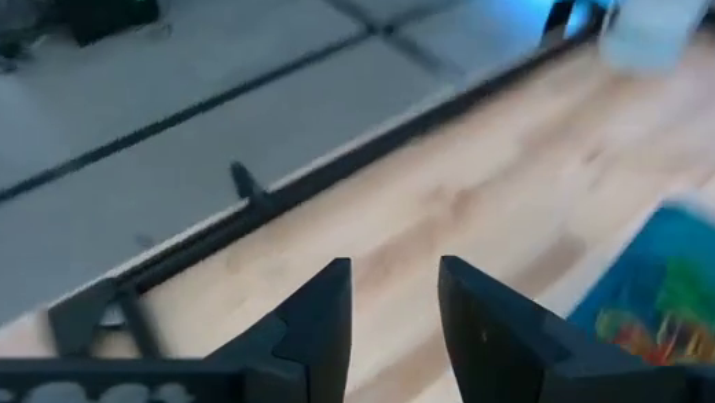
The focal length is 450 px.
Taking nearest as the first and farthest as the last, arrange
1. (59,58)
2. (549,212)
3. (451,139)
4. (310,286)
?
1. (310,286)
2. (549,212)
3. (451,139)
4. (59,58)

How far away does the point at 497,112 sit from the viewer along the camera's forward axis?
54.8 centimetres

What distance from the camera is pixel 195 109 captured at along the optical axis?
1.965 meters

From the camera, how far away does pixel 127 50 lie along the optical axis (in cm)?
228.8

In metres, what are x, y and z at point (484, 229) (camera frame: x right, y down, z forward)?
(0.127, 0.027, 0.443)

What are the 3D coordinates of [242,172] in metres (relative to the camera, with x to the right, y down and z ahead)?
(-0.122, -0.031, 0.473)

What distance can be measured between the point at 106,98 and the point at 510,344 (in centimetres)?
236.8

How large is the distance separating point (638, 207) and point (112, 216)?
166.4 cm

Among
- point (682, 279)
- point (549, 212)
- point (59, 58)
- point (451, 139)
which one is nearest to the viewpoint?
point (682, 279)

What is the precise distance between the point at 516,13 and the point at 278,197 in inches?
89.27

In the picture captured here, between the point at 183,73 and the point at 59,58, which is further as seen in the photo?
the point at 59,58

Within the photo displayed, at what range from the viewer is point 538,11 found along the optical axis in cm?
230.4

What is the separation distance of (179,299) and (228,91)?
176.6 cm

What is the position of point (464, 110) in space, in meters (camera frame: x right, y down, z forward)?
(0.132, -0.113, 0.552)

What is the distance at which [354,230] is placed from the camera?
17.87 inches

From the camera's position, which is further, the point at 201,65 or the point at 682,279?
the point at 201,65

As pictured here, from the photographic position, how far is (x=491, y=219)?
0.450 metres

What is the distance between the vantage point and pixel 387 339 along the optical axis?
1.253 feet

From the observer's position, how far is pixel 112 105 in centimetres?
201.5

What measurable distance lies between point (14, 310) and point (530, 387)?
178.1 cm

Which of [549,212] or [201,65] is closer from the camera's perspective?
[549,212]

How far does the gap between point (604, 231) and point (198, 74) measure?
2060 millimetres

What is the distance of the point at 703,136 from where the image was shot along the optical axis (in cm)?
50.1
